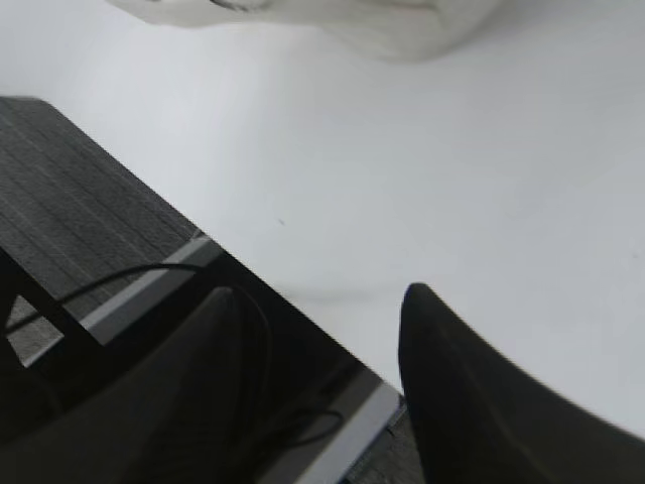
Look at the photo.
[INFO] the spot at <255, 18> depth: 25.3 cm
[INFO] straight-line distance the spot at <418, 279> to the spot at <444, 92>: 8.6 cm
[INFO] the spot at <153, 50> ↔ the spot at <255, 18> distance: 6.5 cm
